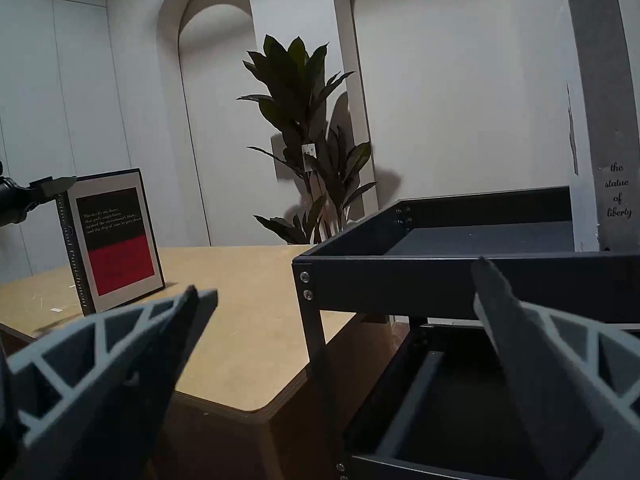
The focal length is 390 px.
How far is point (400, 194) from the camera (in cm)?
203.5
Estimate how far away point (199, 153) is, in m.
2.594
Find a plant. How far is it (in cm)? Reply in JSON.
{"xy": [295, 101], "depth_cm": 172.4}
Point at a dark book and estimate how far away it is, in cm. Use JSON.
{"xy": [103, 211], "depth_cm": 72.4}
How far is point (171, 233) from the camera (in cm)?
257.8
